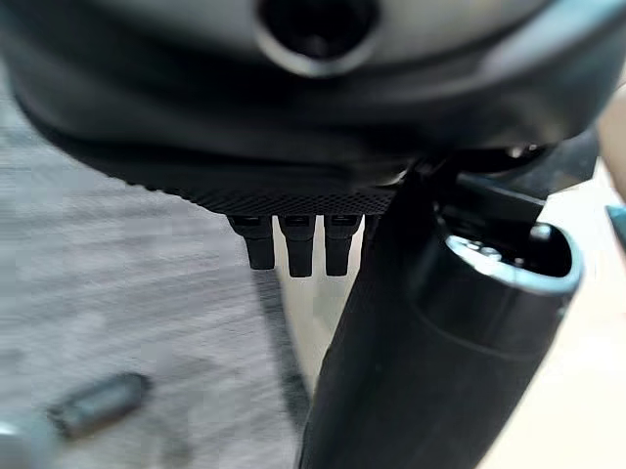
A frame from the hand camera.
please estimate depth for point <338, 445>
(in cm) Approx. 7.4 cm.
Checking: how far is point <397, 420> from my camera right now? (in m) Approx. 0.065 m.
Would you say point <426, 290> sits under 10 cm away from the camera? Yep.
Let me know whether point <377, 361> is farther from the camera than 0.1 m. Nope.
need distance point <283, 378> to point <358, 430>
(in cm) Approx. 56.4 cm.
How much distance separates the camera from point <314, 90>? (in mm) Approx. 47 mm.
